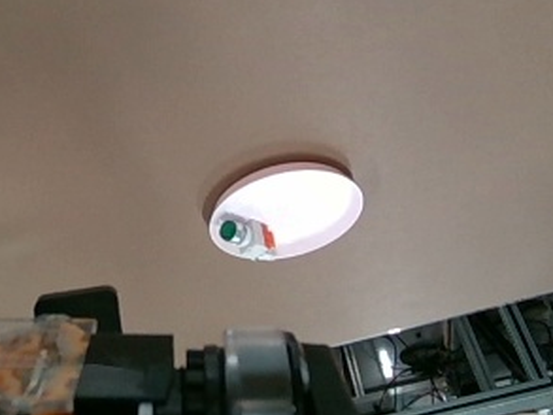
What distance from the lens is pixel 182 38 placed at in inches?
24.79

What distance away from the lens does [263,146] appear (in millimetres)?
783

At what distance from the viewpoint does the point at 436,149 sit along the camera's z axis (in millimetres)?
860

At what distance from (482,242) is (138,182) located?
521 mm

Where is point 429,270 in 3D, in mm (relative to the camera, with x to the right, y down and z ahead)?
(216, 87, 1111)

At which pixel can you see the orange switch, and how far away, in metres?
[19, 387], 0.129 metres

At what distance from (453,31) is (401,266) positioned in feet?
1.493

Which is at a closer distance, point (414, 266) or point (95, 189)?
point (95, 189)

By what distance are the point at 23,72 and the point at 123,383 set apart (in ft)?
1.793

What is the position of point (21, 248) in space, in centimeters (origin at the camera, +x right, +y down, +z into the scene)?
(-30.0, 4.8, 84.0)

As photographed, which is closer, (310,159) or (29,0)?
(29,0)

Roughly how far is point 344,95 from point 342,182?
130mm

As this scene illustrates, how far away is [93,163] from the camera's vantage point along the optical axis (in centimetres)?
74.4

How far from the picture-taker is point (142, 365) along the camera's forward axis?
136 mm

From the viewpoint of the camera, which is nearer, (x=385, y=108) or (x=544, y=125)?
(x=385, y=108)

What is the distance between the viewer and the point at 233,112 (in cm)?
72.5

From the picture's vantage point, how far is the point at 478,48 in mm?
729

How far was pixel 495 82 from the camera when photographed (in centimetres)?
78.0
